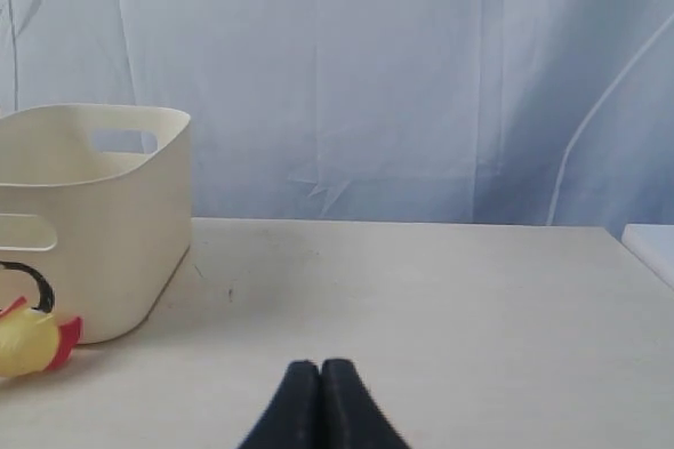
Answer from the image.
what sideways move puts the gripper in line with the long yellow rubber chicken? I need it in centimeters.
21.6 centimeters left
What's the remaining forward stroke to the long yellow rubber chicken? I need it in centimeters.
About 26.3 centimeters
